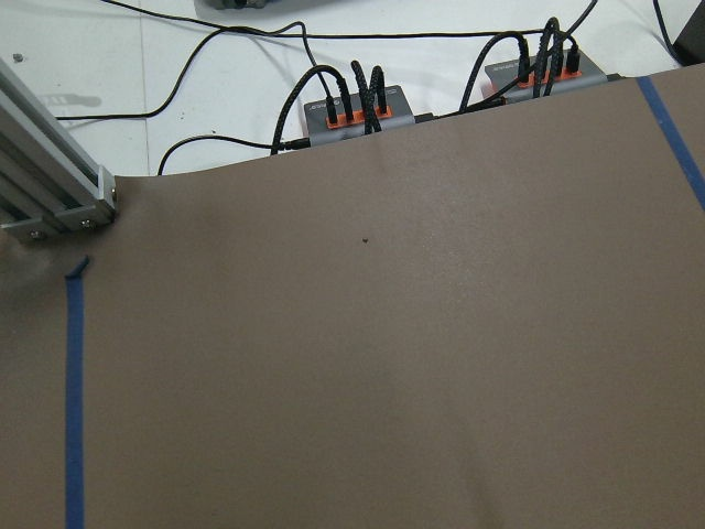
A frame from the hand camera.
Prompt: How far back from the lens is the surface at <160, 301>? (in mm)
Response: About 315 mm.

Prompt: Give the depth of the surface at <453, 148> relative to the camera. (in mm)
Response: About 347 mm.

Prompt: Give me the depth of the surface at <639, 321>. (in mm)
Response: About 293 mm.

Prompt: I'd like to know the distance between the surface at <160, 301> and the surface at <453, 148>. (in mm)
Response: About 216 mm.

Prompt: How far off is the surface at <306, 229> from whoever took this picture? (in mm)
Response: About 329 mm.

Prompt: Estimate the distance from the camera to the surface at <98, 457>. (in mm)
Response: About 281 mm.

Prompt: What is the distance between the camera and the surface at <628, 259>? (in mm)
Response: About 308 mm.

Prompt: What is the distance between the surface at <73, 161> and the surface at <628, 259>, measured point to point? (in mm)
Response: About 338 mm.

